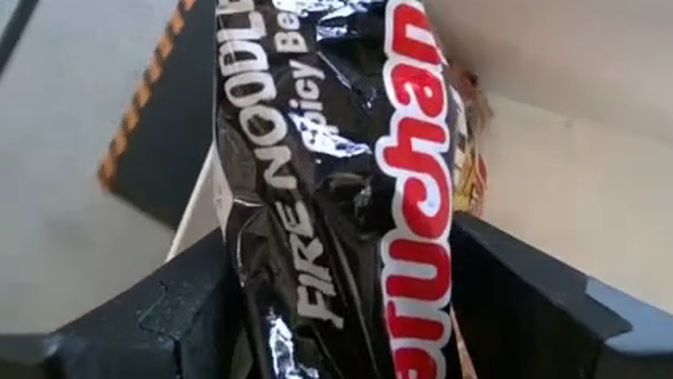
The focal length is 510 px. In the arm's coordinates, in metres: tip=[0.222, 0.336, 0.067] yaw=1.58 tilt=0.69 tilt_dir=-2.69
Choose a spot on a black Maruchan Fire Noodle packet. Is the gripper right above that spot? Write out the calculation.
Black Maruchan Fire Noodle packet: at (338, 151)
Going straight down, the gripper lands at: (349, 229)
Error right in the image ≈ 0.008 m (measured in the arm's xy plane; from this camera angle, the point appears left of the landing spot)
Error up in the image ≈ 0.008 m
Image right, in the arm's axes = (cos(yaw), sin(yaw)) = (cos(1.58), sin(1.58)) = (-0.009, 1.000)
Image up, in the arm's axes = (-sin(yaw), cos(yaw)) = (-1.000, -0.009)
Move = error right × image right + error up × image up = 0.008 × (-0.009, 1.000) + 0.008 × (-1.000, -0.009) = (-0.008, 0.008) m
Goal = tip + move = (0.222, 0.336) + (-0.008, 0.008) = (0.214, 0.344) m
Distance to move = √((-0.008)² + 0.008²) = 0.011 m
Lined up (within 0.02 m)? 0.011 < 0.02, so yes
